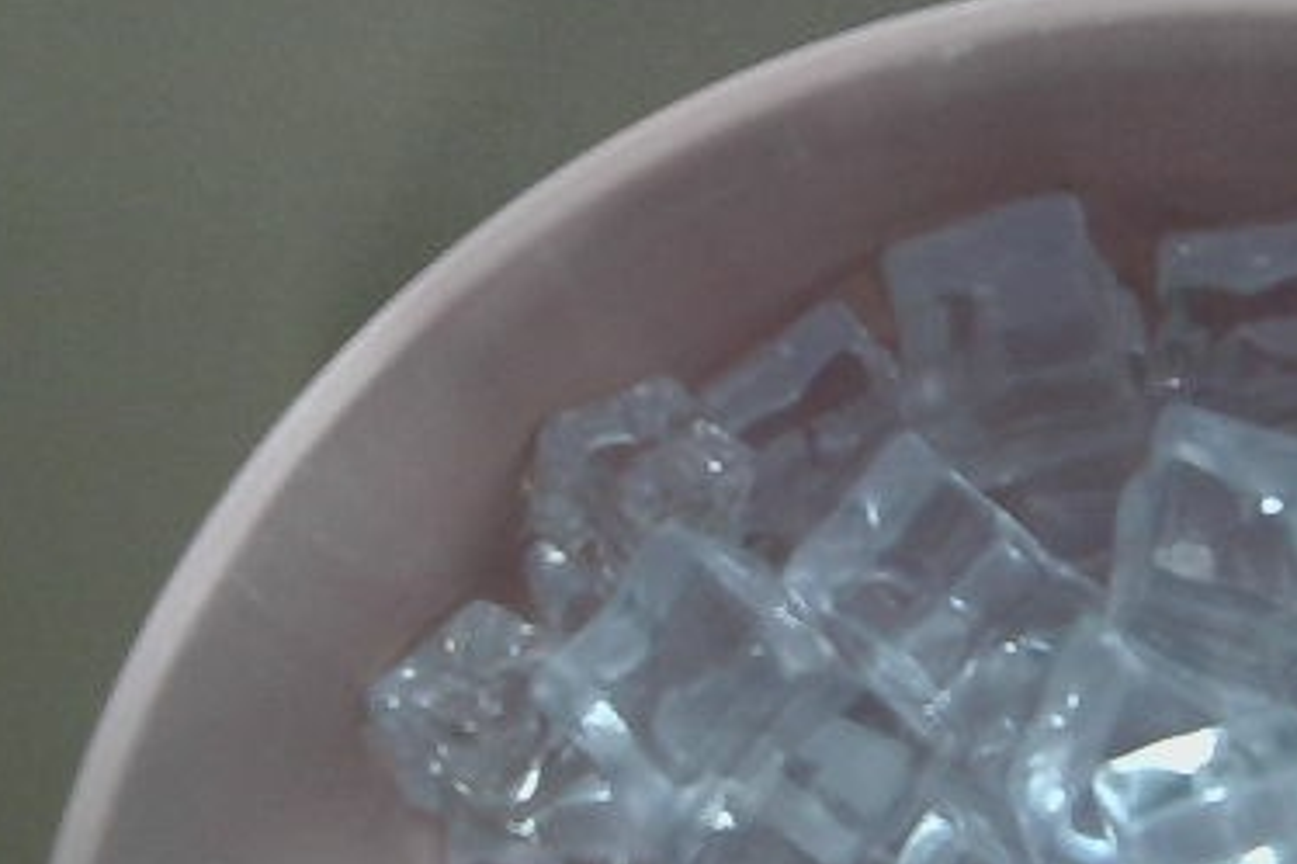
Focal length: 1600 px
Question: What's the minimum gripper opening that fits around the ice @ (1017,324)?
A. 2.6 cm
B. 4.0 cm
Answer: A. 2.6 cm

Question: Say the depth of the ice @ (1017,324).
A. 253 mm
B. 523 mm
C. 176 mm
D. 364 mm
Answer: C. 176 mm

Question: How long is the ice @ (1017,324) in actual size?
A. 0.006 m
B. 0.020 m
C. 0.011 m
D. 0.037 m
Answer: D. 0.037 m

